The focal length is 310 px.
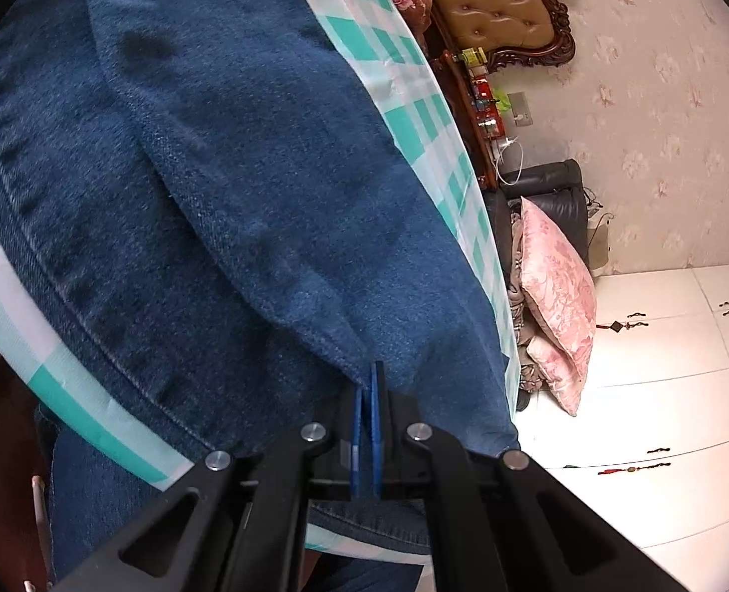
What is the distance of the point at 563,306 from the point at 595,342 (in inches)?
30.06

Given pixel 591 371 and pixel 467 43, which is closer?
pixel 467 43

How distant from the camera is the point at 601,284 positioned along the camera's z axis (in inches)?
60.16

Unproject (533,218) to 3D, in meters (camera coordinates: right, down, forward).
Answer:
(0.635, -0.292, 1.009)

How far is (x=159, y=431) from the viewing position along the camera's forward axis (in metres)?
0.07

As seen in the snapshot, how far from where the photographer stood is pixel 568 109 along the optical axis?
101.0 centimetres

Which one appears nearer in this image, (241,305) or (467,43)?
(241,305)

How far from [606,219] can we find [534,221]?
66.2 cm

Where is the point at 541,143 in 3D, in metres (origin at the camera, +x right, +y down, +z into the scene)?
(0.863, -0.749, 1.189)

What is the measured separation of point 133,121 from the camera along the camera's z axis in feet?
0.22

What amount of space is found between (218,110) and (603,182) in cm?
175.3

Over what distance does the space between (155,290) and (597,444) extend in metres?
1.50

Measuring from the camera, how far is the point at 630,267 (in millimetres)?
1387

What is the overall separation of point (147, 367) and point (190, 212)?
2.02 inches

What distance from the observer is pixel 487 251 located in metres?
0.53

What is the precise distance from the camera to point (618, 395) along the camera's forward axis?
1.02m

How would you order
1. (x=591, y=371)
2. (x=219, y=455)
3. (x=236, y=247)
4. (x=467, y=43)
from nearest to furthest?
(x=219, y=455) → (x=236, y=247) → (x=467, y=43) → (x=591, y=371)

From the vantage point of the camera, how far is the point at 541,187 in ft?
3.69

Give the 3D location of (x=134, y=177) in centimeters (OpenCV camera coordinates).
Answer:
(-7.4, -3.8, 7.3)

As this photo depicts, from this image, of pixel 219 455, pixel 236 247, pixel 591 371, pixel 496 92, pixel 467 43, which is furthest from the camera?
pixel 591 371

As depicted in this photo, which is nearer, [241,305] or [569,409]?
[241,305]

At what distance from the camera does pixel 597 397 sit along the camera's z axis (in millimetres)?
1080

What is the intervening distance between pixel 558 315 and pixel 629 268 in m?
1.20
